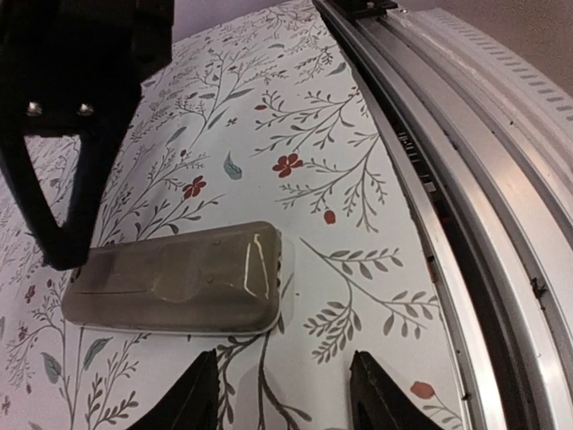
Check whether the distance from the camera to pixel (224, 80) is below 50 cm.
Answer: Yep
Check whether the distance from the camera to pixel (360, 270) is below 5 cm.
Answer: Nope
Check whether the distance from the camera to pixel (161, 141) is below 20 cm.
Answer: Nope
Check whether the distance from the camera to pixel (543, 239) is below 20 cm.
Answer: Yep
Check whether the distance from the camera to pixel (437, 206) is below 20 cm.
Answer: Yep
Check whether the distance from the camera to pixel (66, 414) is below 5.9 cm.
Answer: Nope
